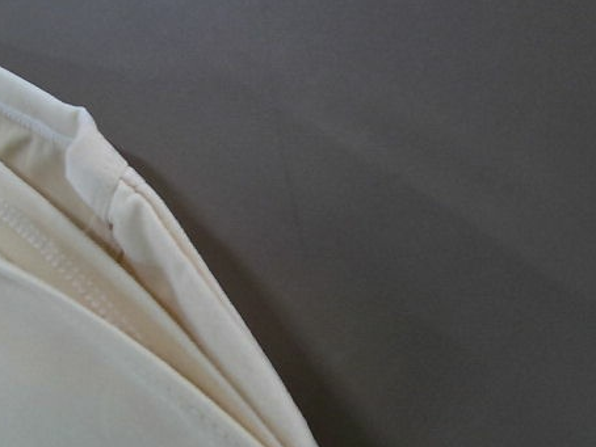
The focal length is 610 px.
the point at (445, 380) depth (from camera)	19.8 centimetres
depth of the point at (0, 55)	23.2 centimetres
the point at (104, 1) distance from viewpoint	22.3 centimetres
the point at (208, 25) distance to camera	21.4 centimetres
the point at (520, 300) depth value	19.3 centimetres
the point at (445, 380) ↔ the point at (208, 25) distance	14.6 centimetres
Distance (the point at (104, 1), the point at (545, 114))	16.0 centimetres
